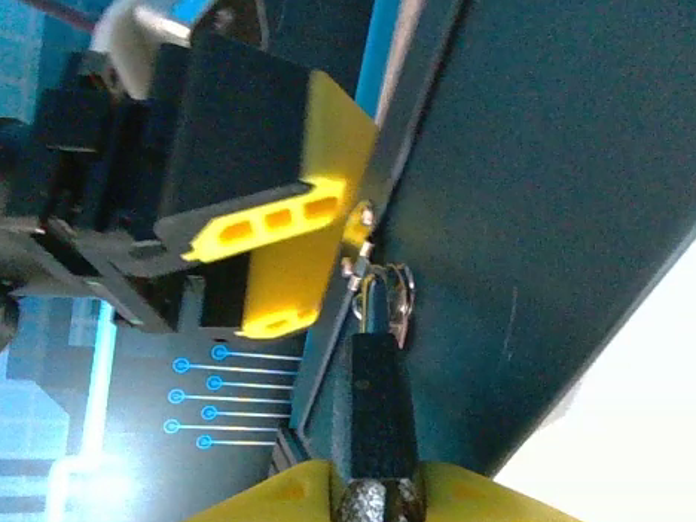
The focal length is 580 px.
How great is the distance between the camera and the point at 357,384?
0.088 m

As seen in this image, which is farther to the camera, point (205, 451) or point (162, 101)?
point (205, 451)

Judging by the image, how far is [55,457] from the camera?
0.621 m

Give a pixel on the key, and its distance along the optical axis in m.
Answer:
[379,402], 0.086 m

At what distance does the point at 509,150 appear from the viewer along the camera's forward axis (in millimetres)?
105

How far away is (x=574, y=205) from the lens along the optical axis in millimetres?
91

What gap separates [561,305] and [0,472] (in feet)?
2.227

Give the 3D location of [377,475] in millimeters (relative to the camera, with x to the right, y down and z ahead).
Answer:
(4, 28, 75)

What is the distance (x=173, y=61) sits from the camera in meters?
0.160

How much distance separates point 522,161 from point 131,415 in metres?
0.631

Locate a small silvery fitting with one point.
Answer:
(393,296)

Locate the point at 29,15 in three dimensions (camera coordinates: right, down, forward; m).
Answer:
(-0.286, -0.220, 0.537)

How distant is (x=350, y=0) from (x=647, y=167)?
610 mm

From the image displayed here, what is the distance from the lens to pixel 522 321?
100mm

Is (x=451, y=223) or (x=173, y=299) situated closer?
(x=451, y=223)

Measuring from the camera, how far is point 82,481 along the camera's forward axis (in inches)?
25.11

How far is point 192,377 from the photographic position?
2.153 feet

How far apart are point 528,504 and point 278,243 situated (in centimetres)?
16.0
